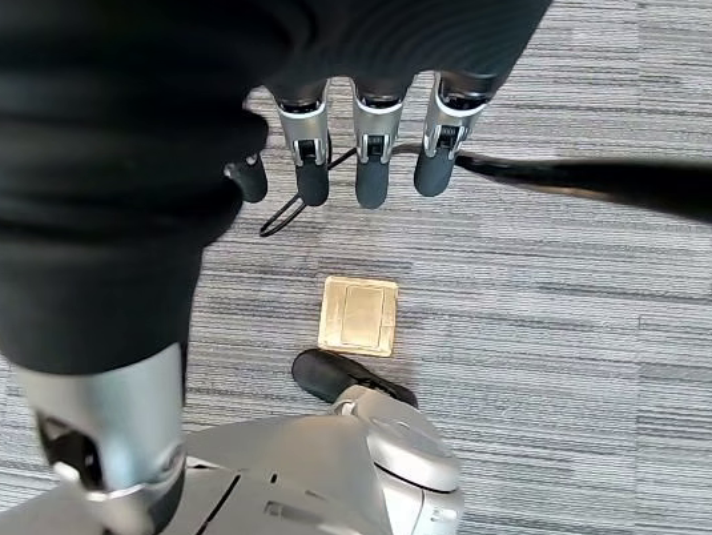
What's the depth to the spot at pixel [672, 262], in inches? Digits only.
23.7
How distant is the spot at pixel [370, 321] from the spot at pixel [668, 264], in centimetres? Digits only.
41.6
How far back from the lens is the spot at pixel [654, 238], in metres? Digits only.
0.608
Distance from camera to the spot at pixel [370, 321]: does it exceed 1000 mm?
Nope.
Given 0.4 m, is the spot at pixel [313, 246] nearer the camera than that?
Nope.
